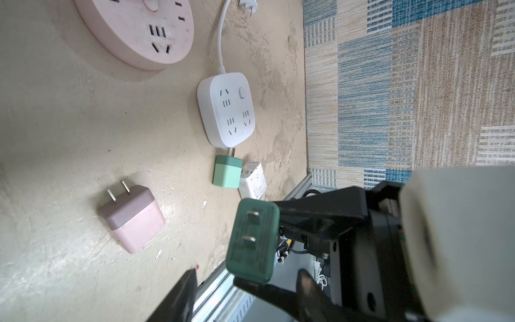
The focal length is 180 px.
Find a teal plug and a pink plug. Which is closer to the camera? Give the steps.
Teal plug: at (228, 164), depth ≈ 27.1 cm
Pink plug: at (133, 217), depth ≈ 16.4 cm
Depths: 16.4 < 27.1
Answer: pink plug
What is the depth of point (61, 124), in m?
0.14
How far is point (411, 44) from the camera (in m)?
0.51
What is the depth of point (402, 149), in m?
0.56
